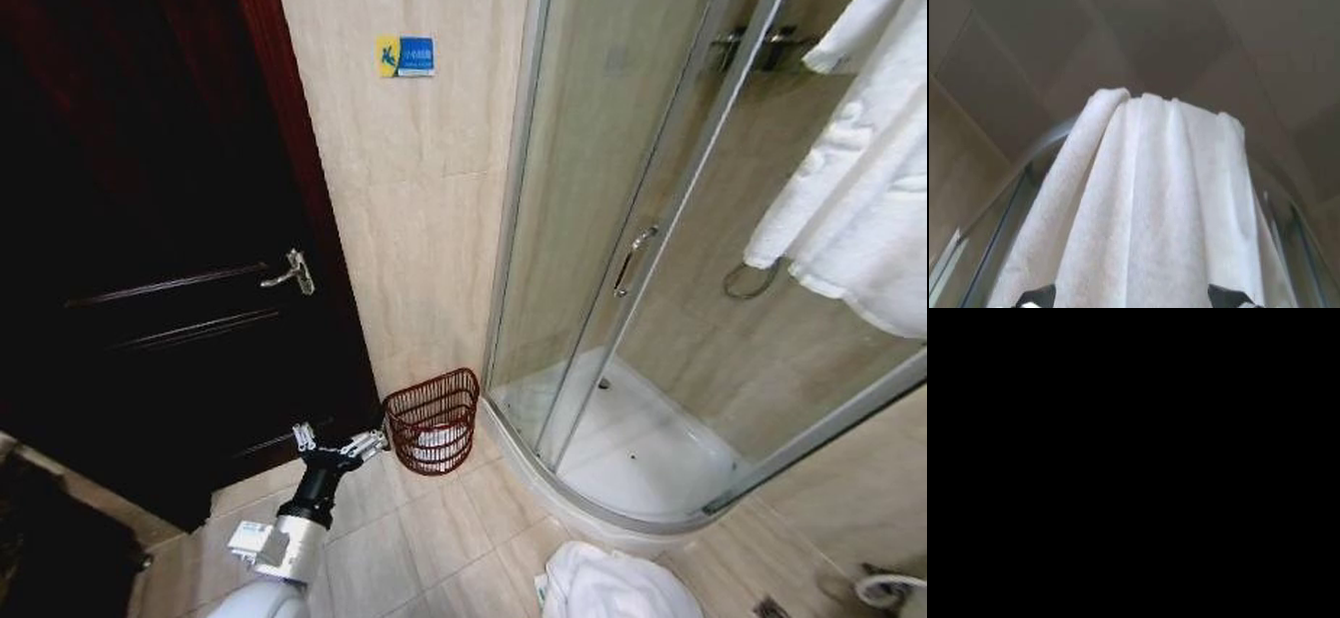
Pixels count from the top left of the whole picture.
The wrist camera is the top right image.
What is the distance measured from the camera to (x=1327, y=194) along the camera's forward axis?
1.203 m

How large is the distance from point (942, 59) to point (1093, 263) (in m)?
1.044

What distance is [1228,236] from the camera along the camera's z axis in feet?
1.648

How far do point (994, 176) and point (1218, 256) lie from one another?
3.265 feet

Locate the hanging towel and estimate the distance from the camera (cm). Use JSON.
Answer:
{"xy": [1152, 204], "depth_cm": 45.9}

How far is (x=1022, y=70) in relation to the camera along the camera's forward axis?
111.6 centimetres

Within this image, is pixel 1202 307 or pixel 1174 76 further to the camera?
pixel 1174 76

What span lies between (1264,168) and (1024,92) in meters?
0.822

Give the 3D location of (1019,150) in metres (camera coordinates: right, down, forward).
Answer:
(-0.460, -0.010, 1.256)

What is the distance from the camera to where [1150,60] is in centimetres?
106.1

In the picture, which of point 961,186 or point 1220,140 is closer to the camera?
point 1220,140

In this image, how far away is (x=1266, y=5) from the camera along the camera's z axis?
3.166 ft

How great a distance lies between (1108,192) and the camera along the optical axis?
1.628 ft

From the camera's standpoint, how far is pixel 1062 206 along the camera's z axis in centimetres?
44.6

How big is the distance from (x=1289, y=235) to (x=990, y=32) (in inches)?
39.47

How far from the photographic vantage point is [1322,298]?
0.618 m

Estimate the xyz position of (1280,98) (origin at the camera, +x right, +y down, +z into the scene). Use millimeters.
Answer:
(466, -132, 1072)

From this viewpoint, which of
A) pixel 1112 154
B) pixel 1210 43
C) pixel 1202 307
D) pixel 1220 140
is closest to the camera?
pixel 1202 307
